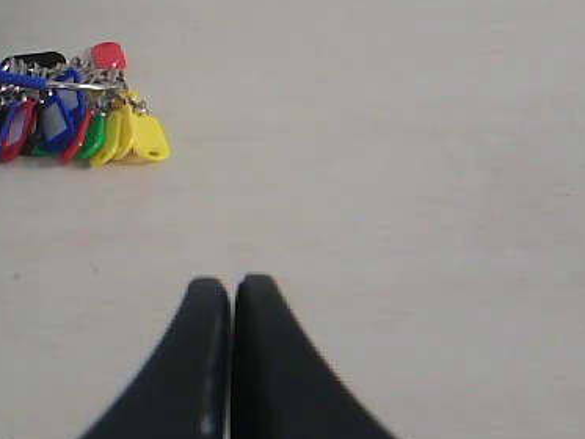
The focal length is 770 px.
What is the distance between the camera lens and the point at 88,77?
0.492m

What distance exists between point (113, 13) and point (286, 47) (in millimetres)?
161

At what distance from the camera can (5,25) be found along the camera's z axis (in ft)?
1.984

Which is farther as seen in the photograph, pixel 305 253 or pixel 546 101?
pixel 546 101

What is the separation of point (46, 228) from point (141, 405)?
35.1 cm

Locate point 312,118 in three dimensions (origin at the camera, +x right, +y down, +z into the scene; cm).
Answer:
(1.3, -6.4, 48.5)

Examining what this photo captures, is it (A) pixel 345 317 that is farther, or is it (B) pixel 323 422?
(A) pixel 345 317

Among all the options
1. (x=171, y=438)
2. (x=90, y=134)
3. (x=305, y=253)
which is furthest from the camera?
(x=90, y=134)

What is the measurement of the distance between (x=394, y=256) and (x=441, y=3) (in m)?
0.290

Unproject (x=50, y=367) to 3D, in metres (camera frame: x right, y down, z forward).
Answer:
(-0.105, 0.064, 0.342)

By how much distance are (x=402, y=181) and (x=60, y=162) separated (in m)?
0.202

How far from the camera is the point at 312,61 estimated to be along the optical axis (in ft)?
1.765

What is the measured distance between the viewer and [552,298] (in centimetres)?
36.5

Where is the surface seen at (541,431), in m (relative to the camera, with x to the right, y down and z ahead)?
(0.093, 0.079, 0.314)

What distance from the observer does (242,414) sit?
98 millimetres

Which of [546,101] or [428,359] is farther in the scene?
[546,101]

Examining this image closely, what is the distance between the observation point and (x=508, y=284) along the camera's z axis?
0.372 m

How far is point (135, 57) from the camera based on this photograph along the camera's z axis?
55.5cm

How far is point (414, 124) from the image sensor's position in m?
0.474

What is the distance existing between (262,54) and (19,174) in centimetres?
19.7

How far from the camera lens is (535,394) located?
327 millimetres

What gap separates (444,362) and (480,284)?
5.0 cm

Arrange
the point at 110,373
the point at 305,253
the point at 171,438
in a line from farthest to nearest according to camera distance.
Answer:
the point at 305,253, the point at 110,373, the point at 171,438
